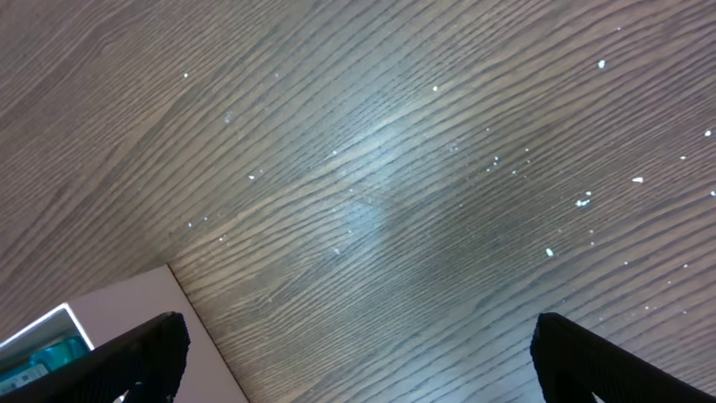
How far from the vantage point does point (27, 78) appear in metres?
0.35

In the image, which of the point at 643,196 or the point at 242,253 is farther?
the point at 242,253

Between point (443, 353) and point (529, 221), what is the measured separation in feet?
0.42

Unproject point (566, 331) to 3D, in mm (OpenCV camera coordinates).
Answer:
(47, 29, 79)

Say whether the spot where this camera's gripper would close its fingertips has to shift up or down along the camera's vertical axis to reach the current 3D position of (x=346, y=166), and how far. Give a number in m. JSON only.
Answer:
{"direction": "up", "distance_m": 0.063}

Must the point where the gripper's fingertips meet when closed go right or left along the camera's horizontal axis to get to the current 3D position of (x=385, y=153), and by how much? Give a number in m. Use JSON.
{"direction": "right", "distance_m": 0.025}

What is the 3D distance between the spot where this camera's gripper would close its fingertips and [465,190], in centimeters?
21.8

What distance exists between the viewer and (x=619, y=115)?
0.27 metres

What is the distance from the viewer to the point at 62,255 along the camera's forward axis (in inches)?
14.23

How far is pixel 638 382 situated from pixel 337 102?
27.4 centimetres

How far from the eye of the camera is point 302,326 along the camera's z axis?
1.059 ft

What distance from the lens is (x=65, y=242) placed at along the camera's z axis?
1.180 ft

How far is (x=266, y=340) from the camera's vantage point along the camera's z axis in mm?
330

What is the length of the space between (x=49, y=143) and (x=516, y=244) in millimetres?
443

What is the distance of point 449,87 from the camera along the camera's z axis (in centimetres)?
28.6

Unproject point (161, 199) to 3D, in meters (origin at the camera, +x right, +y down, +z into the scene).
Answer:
(-0.180, 0.000, 0.337)

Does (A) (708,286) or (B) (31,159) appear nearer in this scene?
(A) (708,286)

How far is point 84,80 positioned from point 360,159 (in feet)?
0.91

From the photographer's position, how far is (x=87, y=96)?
342mm

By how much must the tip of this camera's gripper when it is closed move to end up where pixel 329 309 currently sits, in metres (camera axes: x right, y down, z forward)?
(-0.022, 0.061, 0.222)

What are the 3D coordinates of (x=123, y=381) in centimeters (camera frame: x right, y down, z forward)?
(-4.7, 3.7, 7.2)

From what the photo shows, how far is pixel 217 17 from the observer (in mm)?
314

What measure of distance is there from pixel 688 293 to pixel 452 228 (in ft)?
0.58

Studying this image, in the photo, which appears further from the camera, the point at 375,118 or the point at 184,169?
the point at 184,169

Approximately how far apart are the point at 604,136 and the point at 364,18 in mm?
206
